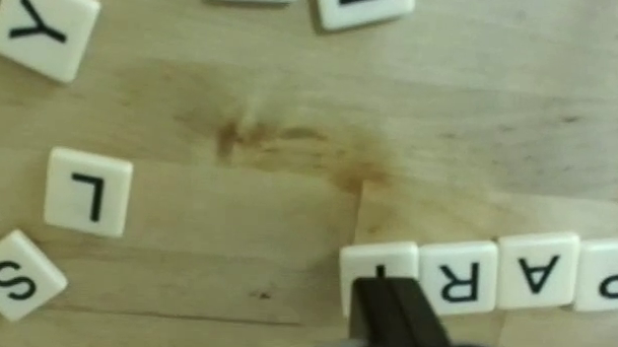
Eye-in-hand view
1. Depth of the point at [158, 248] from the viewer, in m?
0.178m
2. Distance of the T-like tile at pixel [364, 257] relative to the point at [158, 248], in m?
0.050m
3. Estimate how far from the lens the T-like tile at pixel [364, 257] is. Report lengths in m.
0.179m
